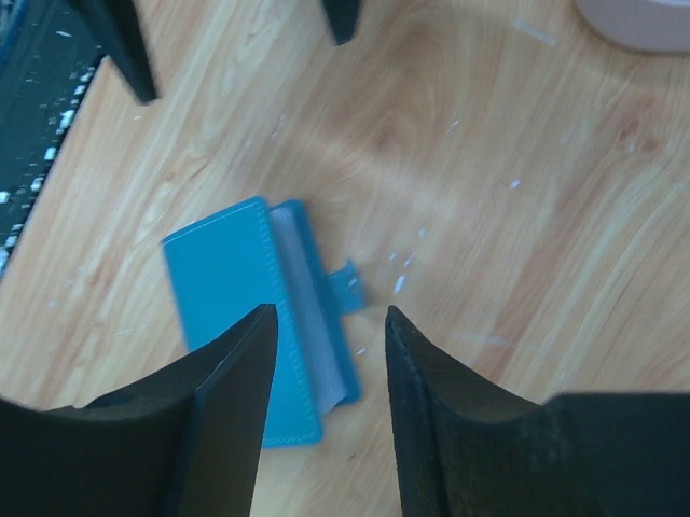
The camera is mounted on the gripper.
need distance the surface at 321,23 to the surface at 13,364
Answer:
~10.4 inches
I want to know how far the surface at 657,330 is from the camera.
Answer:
~7.8 inches
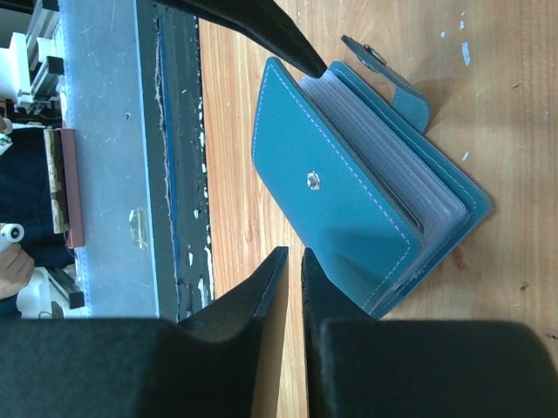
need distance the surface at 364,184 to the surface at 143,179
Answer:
~13.3 inches
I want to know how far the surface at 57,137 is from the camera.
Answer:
~25.0 inches
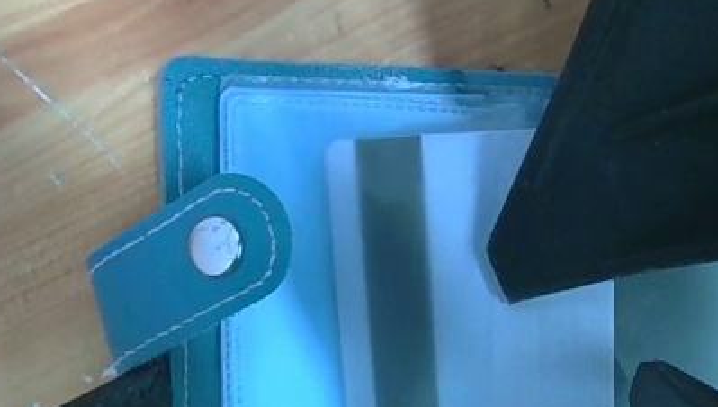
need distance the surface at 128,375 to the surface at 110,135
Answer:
~1.8 inches
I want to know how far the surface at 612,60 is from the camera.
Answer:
~4.7 inches
